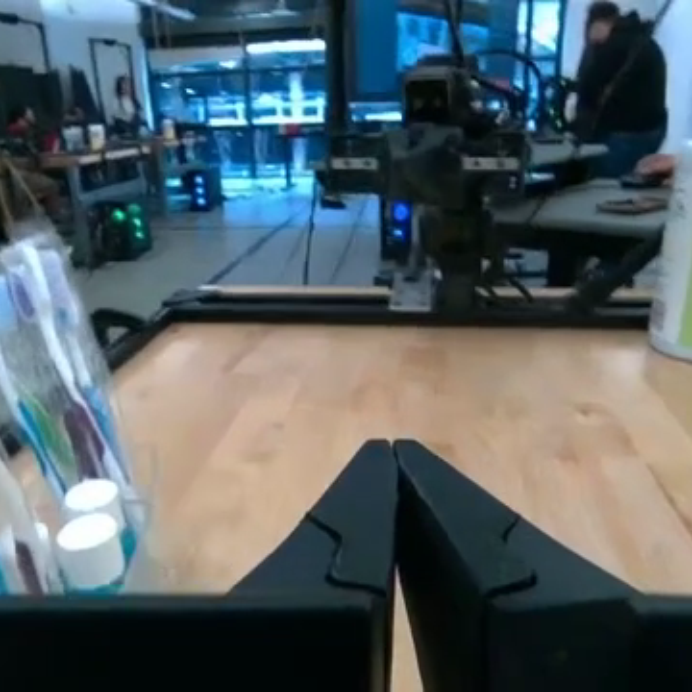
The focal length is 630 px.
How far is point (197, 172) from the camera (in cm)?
550.5
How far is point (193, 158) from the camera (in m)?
5.46
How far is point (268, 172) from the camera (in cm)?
548.9
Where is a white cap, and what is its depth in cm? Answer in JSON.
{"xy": [91, 496], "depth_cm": 27.0}
